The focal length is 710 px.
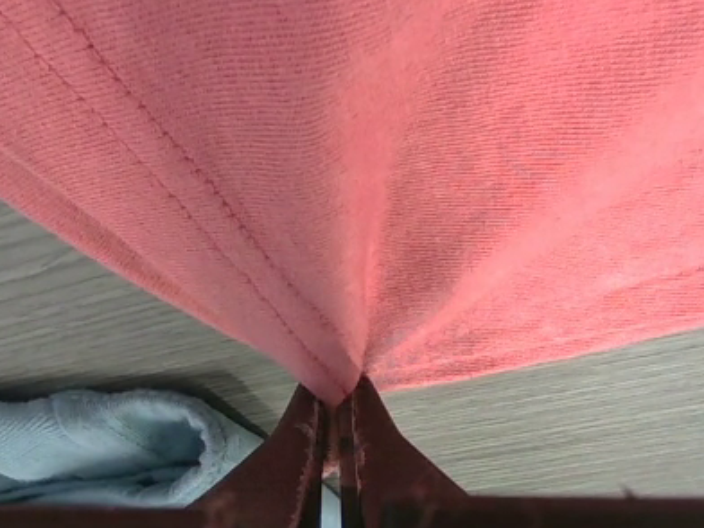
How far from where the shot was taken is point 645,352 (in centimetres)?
14.1

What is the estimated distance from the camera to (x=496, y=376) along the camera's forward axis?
0.147 meters

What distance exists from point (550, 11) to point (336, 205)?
3.7 cm

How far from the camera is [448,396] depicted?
0.505 feet

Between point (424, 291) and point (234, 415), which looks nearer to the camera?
point (424, 291)

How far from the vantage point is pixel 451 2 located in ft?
0.254

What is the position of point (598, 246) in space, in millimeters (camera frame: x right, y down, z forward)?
(39, -3, 111)

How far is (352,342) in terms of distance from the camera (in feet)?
0.406

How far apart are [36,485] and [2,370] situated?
0.042 meters

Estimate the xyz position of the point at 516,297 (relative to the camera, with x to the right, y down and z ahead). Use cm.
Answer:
(2.8, 0.6, 12.2)

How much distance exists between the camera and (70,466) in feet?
0.512

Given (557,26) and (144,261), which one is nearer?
(557,26)

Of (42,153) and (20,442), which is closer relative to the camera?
(42,153)

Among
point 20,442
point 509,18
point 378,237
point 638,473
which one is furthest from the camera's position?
point 638,473

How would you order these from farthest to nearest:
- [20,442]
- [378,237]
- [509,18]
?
[20,442] > [378,237] > [509,18]

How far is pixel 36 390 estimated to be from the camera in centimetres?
15.0

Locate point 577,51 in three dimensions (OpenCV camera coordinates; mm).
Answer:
(26, -25, 82)

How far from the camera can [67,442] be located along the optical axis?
0.148m

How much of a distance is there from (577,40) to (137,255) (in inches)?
2.75

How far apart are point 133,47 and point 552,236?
64mm

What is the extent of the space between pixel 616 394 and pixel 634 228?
6.1cm

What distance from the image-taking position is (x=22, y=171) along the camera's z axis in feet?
0.313

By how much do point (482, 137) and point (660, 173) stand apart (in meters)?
0.027
